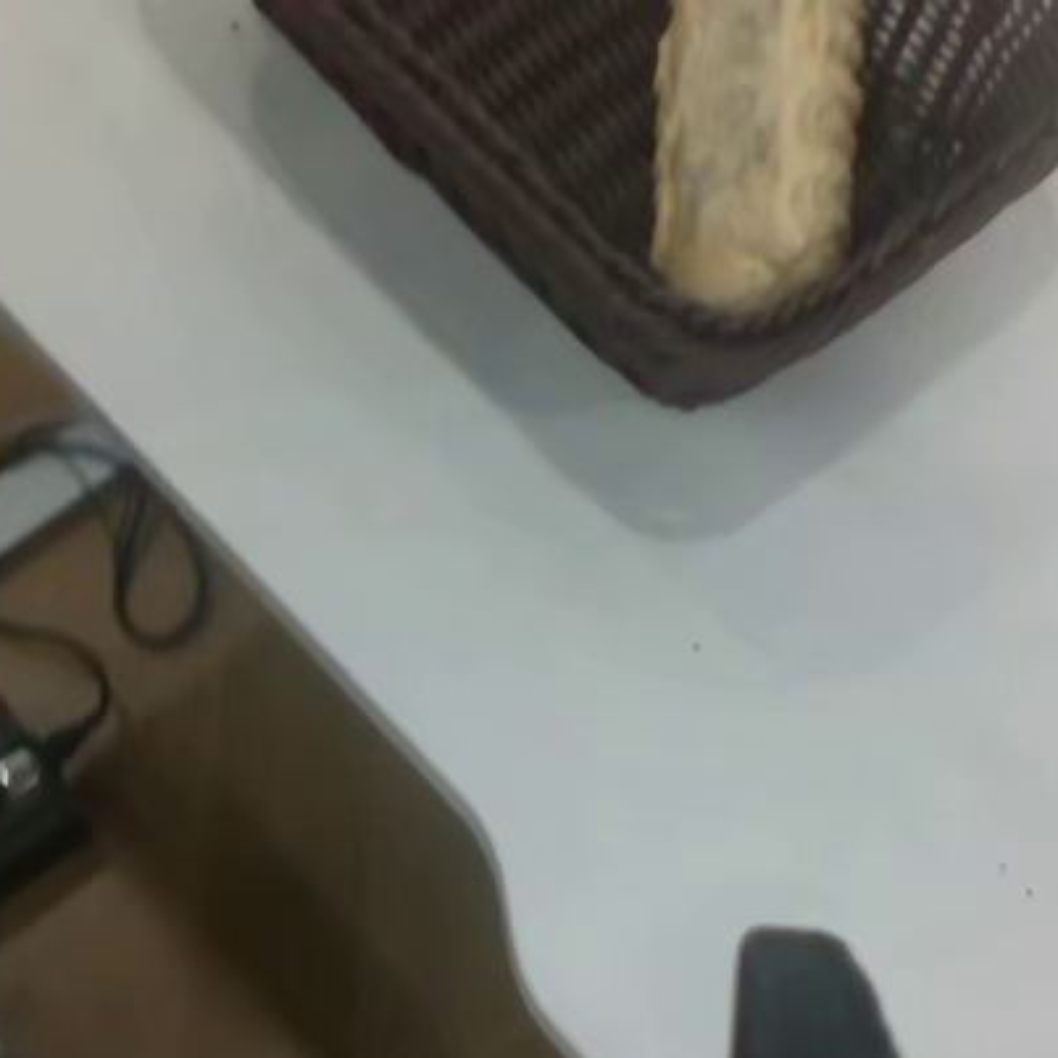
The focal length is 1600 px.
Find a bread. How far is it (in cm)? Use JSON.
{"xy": [759, 90], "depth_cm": 48.6}
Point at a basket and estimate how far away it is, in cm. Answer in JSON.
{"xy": [519, 103], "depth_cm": 55.0}
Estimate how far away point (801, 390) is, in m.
0.52
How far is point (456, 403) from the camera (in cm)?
52.0
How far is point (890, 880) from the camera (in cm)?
46.0
